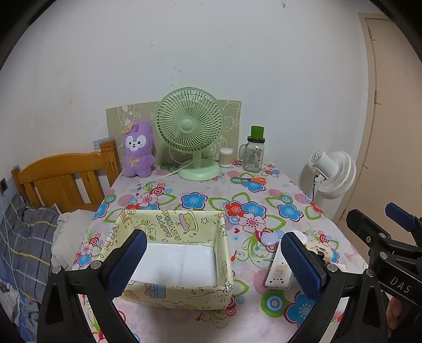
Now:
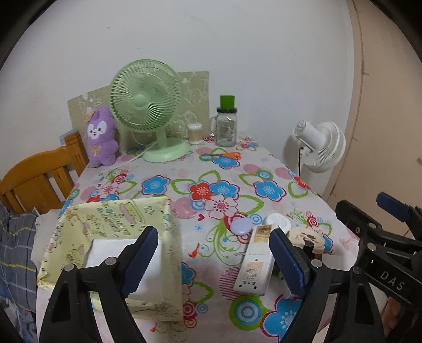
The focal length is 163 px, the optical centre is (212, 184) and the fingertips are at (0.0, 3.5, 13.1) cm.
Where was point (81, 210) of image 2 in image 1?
[136, 216]
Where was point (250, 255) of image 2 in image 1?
[278, 260]
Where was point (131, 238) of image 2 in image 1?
[179, 243]
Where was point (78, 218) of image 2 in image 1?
[131, 222]
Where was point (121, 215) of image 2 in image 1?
[177, 223]
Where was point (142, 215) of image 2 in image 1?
[197, 224]
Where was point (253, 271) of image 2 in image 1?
[280, 271]
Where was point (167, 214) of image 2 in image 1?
[223, 224]
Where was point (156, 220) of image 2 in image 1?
[209, 229]
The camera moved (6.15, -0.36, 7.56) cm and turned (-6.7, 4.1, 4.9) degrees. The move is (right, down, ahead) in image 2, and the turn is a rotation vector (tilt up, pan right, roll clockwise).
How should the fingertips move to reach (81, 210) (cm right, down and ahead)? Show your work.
Same point in image 1: (136, 216)
Lens distortion: too large to triangulate
Depth ≈ 20.8 cm
Right of the camera ≈ -22.5 cm
Down from the camera ≈ 4.5 cm
Offset = (right, down, depth) - fingertips = (-22.5, 4.5, 20.8) - (0.0, 3.5, 13.1) = (-22.5, 1.0, 7.7) cm
Between the fingers? no
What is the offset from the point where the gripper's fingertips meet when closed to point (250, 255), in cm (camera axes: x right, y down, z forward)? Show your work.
Same point in image 1: (278, 260)
Lens distortion: too large to triangulate
Depth ≈ 22.5 cm
Right of the camera ≈ 5.8 cm
Down from the camera ≈ 10.8 cm
Offset = (right, down, depth) - fingertips = (5.8, 10.8, 22.5) - (0.0, 3.5, 13.1) = (5.8, 7.3, 9.4) cm
Between the fingers? no
